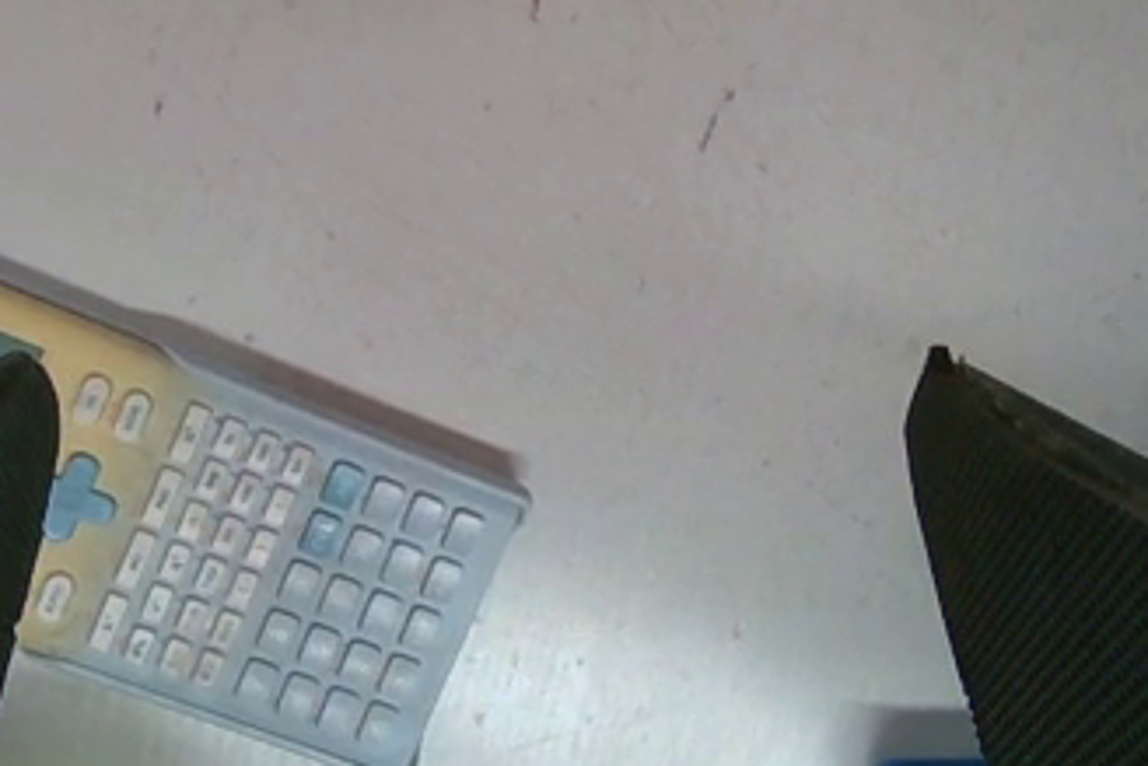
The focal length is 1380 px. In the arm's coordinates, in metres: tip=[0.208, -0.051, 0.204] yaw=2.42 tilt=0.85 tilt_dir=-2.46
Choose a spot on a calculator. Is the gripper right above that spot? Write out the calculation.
Calculator: at (264, 564)
Where the gripper would land: (339, 259)
Gap right in the image ~ -0.019 m
Gap up in the image ~ -0.072 m
Image right, in the arm's axes = (cos(yaw), sin(yaw)) = (cos(2.42), sin(2.42)) = (-0.751, 0.661)
Image up, in the arm's axes = (-sin(yaw), cos(yaw)) = (-0.661, -0.751)
Move = gap right * image right + gap up * image up = -0.019 * (-0.751, 0.661) + (-0.072) * (-0.661, -0.751) = (0.062, 0.042) m
Target = tip + move = (0.208, -0.051) + (0.062, 0.042) = (0.270, -0.009) m
Length of the move = sqrt(0.062**2 + 0.042**2) = 0.075 m
Lined up (within 0.02 m)? 0.075 >= 0.02, so no
